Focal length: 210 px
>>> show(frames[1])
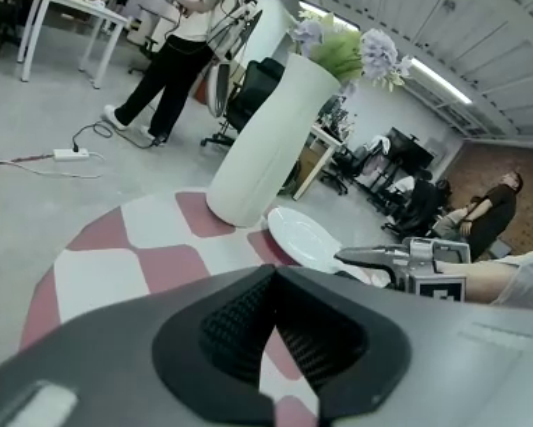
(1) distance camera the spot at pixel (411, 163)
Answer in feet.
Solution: About 14.2 ft.
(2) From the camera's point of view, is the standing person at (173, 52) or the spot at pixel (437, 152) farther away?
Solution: The spot at pixel (437, 152).
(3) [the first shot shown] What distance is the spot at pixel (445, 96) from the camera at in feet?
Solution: About 10.1 ft.
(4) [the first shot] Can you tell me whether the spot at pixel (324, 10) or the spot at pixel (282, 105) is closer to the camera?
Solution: The spot at pixel (282, 105).
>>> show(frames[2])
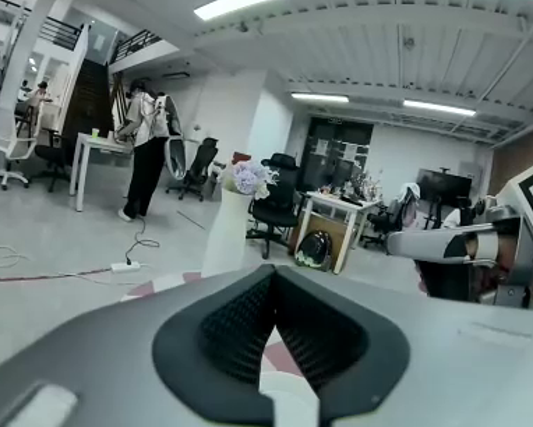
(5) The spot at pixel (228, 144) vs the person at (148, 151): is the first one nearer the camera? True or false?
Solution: False.
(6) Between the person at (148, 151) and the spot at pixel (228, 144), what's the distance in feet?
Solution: About 7.6 ft.
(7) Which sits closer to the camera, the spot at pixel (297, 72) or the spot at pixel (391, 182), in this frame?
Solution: The spot at pixel (297, 72).
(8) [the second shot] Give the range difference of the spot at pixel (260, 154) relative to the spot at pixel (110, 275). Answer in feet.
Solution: About 9.7 ft.
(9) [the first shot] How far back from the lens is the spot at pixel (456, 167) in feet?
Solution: About 12.7 ft.
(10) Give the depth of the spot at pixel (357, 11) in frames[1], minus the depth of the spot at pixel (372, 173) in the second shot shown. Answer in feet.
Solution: -6.8 ft.
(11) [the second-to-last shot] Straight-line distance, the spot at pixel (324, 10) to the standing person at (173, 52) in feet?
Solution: About 10.1 ft.
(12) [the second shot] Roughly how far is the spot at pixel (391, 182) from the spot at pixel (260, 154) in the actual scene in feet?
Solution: About 10.0 ft.
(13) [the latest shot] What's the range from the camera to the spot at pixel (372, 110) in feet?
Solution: About 13.4 ft.
